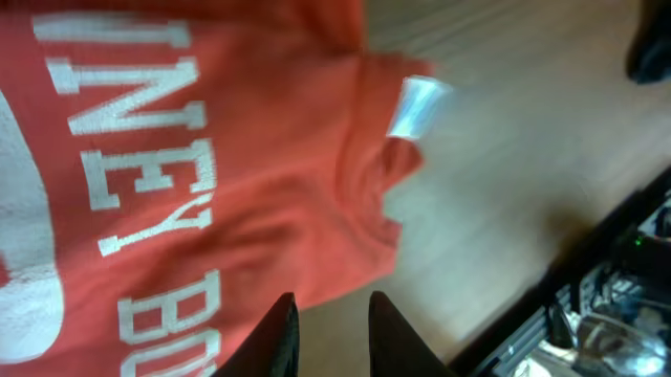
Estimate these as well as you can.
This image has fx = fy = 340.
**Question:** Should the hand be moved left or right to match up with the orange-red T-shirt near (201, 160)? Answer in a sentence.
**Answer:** In this image, the orange-red T-shirt near (201, 160) sits on the gripper's left.

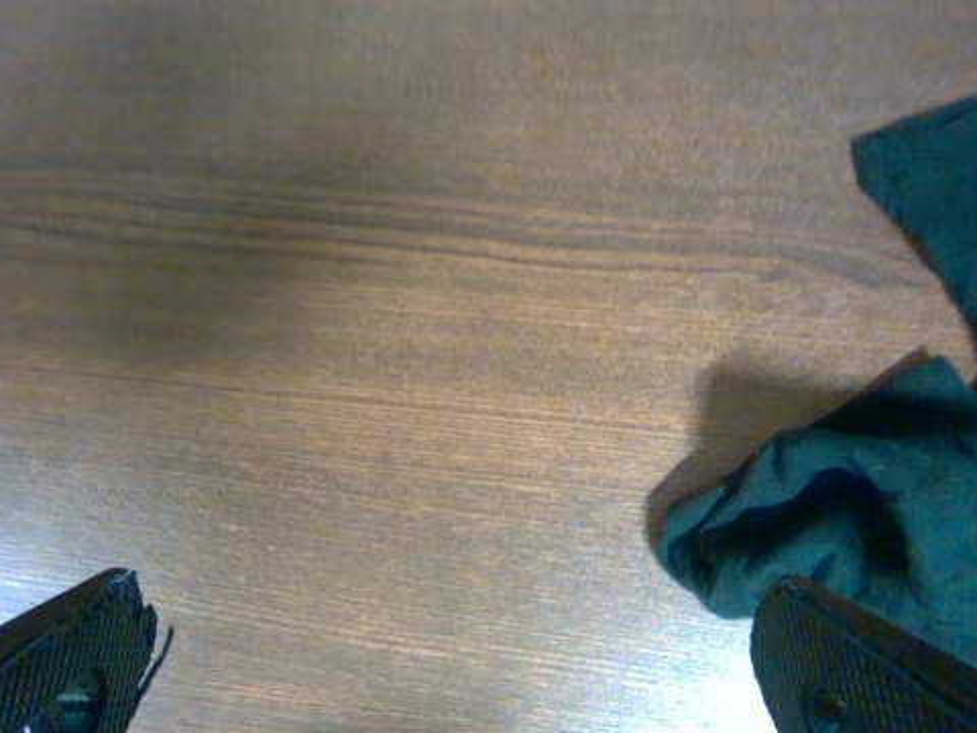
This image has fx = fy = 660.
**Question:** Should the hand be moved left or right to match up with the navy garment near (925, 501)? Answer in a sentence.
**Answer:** In this image, the navy garment near (925, 501) sits on the gripper's right.

